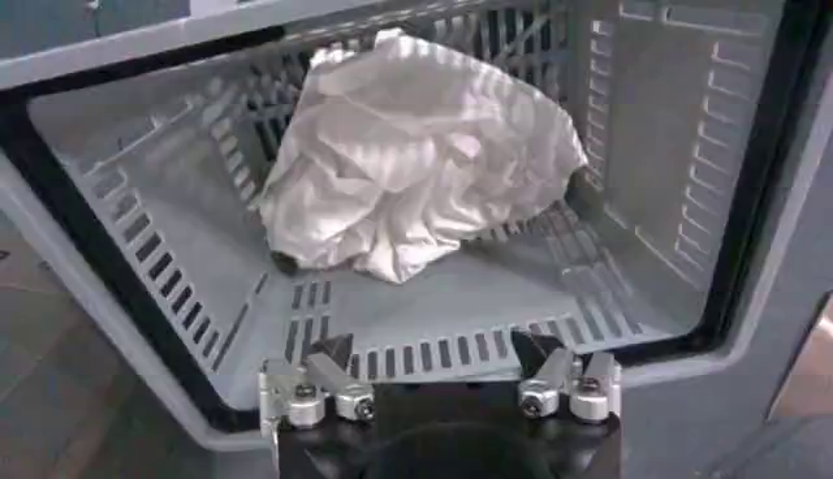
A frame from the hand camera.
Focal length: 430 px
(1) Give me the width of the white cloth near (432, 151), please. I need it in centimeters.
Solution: 26.2 cm, roughly.
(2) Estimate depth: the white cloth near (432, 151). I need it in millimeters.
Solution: Close to 362 mm.
